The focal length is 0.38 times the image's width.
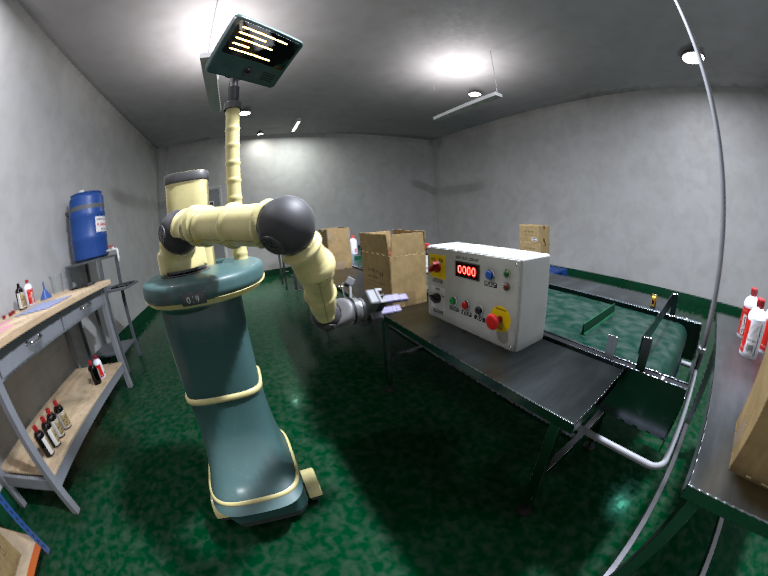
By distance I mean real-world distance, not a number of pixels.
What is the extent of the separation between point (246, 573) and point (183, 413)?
1247 mm

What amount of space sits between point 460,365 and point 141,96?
4.503 meters

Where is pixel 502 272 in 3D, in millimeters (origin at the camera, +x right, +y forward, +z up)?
(288, 670, 38)

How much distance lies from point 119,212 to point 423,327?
4346mm

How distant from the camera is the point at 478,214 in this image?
6279mm

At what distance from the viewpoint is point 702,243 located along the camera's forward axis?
2.215 m

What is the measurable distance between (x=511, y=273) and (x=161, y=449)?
74.82 inches

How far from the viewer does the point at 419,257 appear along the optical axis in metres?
1.092

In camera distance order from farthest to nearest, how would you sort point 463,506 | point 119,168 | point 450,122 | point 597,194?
point 450,122 > point 597,194 > point 119,168 > point 463,506

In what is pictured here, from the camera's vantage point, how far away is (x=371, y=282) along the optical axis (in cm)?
120.4

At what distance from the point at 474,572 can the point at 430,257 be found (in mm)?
1113

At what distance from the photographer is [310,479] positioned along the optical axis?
0.968 meters

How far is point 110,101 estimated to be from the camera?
1970 millimetres

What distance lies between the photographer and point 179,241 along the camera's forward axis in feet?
1.878

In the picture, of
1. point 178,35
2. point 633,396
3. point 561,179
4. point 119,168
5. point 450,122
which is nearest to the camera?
point 633,396

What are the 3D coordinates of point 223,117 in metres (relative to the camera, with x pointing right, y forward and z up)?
(-2.723, 3.854, 2.893)

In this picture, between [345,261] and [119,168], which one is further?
[119,168]

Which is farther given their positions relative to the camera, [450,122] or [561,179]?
[450,122]

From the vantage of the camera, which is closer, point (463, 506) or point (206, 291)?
point (206, 291)

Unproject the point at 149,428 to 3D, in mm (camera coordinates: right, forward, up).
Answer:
(-1495, 1288, -896)

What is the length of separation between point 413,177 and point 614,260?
5143mm

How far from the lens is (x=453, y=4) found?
1.689 m

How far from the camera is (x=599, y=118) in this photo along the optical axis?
3211mm
